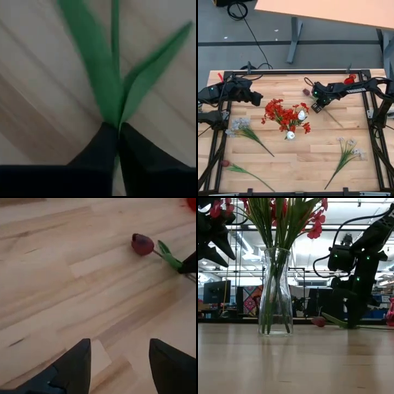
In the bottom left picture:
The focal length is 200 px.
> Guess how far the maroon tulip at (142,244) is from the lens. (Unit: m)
~0.378 metres
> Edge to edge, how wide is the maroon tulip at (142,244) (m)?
~0.043 metres
